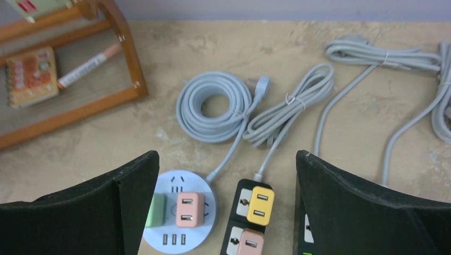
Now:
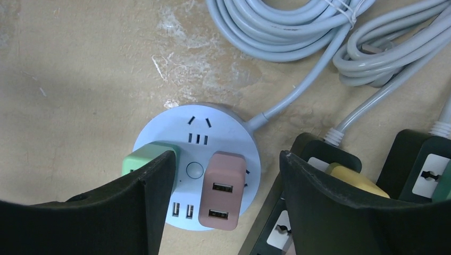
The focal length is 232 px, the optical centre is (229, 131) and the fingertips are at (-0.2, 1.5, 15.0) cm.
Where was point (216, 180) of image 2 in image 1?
[184, 197]
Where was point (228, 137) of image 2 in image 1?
[194, 185]
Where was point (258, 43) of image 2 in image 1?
[204, 135]
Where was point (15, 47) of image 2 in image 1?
[73, 158]
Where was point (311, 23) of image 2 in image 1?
[226, 121]
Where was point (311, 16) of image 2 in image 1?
[226, 118]
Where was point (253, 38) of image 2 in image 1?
[201, 132]
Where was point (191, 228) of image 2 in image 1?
[176, 251]
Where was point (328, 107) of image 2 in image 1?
[253, 163]
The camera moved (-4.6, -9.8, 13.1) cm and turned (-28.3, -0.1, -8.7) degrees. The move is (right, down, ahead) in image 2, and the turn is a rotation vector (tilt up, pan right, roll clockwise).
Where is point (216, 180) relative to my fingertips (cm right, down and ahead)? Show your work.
Match in image 1: (184, 197)
Lens distortion: small
With the camera's turn undone = (184, 197) rotated by (28.3, 0.1, 8.7) degrees = (184, 73)
Disparity in y = 73 - 180 = -107 px
Pixels from centre = 73 - 131 = -58 px
Depth = (focal length * move down - pixels from centre * move ahead) / disparity = (232 * (-9.8) - (-58) * 13.1) / (-107) = (-2273.6 - (-759.8)) / (-107) = -1513.8 / (-107) = 14.1 cm
Right of the camera = (x - centre x) * depth / focal length = (216 - 229) * 14.1 / 232 = -0.8 cm
Down from the camera = (y - centre y) * depth / focal length = (180 - 131) * 14.1 / 232 = 3.0 cm
From the fingertips = (right, down, depth) - fingertips = (-0.8, 3.0, 14.1) - (-0.2, 1.5, 15.0) = (-0.6, 1.5, -0.9) cm
Between the fingers? yes
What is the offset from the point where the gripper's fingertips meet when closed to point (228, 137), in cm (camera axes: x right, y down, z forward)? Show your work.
Match in image 1: (194, 185)
Lens distortion: small
With the camera's turn undone = (194, 185) rotated by (28.3, 0.1, 8.7) degrees = (195, 62)
Disparity in y = 62 - 137 = -75 px
Pixels from centre = 62 - 131 = -69 px
Depth = (focal length * move down - pixels from centre * move ahead) / disparity = (232 * (-9.8) - (-69) * 13.1) / (-75) = (-2273.6 - (-903.9)) / (-75) = -1369.7 / (-75) = 18.3 cm
Right of the camera = (x - centre x) * depth / focal length = (228 - 229) * 18.3 / 232 = -0.1 cm
Down from the camera = (y - centre y) * depth / focal length = (137 - 131) * 18.3 / 232 = 0.5 cm
From the fingertips = (right, down, depth) - fingertips = (-0.1, 0.5, 18.3) - (-0.2, 1.5, 15.0) = (0.1, -1.0, 3.3) cm
Between the fingers? no
